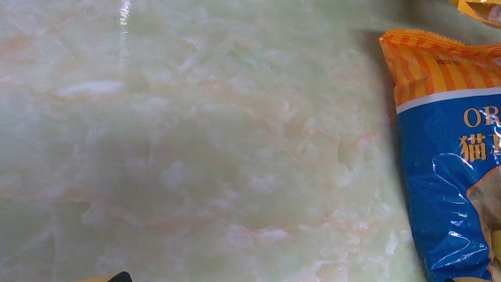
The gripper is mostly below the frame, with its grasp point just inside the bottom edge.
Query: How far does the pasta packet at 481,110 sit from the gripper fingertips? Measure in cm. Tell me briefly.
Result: About 19cm from the pasta packet at 481,110.
